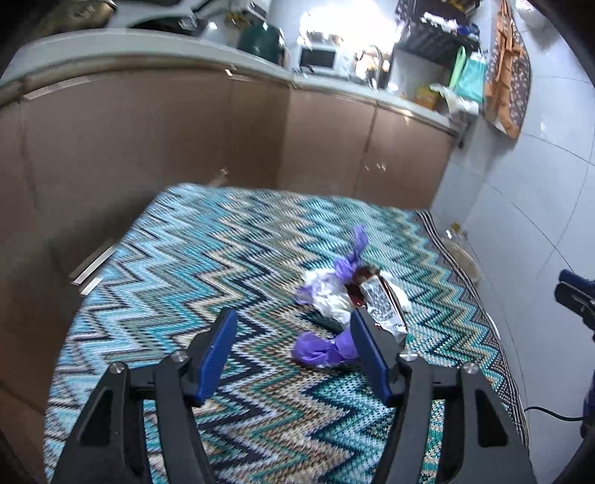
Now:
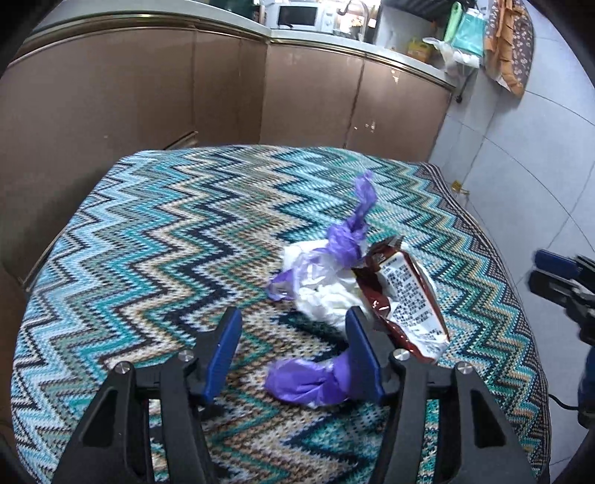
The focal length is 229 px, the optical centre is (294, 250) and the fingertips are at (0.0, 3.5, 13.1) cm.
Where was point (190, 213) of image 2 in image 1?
[236, 243]
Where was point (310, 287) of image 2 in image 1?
[322, 296]
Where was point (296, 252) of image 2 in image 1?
[313, 275]
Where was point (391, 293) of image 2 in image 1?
[369, 300]
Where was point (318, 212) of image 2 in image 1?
[329, 250]
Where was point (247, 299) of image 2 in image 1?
[280, 303]
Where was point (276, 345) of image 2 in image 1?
[299, 331]
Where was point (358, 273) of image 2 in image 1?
[348, 287]
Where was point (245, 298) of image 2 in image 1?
[279, 302]
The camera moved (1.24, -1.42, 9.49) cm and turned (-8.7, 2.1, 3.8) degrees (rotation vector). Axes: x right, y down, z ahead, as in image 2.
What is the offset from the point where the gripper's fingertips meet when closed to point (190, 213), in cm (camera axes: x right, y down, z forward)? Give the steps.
Match in image 1: (236, 243)
Lens distortion: too large to triangulate
Estimated depth: about 21.9 cm
Right of the camera: about -10.9 cm
Down from the camera: about -3.9 cm
Offset = (right, down, depth) - fingertips = (-10.9, -3.9, 21.9) - (0.0, 3.5, 13.1) = (-10.9, -7.4, 8.8) cm
If I closed now, would that point be between the fingertips? no
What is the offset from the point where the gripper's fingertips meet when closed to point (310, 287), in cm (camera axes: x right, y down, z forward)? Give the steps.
Match in image 1: (322, 296)
Lens distortion: small
Corrected for the turn = (322, 296) rotated by (8.7, -2.1, -3.8) degrees = (315, 259)
Shift in y = 259 - 287 = -28 px
Pixels from centre = 259 - 250 = 9 px
Depth = (focal length * move down - pixels from centre * move ahead) / shift = (229 * (-1.42) - 9 * 9.49) / (-28) = (-325.18 - 85.41) / (-28) = -410.59 / (-28) = 14.7 cm
Right of the camera = (x - centre x) * depth / focal length = (310 - 294) * 14.7 / 229 = 1.0 cm
Down from the camera = (y - centre y) * depth / focal length = (287 - 250) * 14.7 / 229 = 2.4 cm
Offset = (right, down, depth) - fingertips = (1.0, 2.4, 14.7) - (0.0, 3.5, 13.1) = (1.0, -1.1, 1.6) cm
If I closed now, would that point be between the fingertips? no
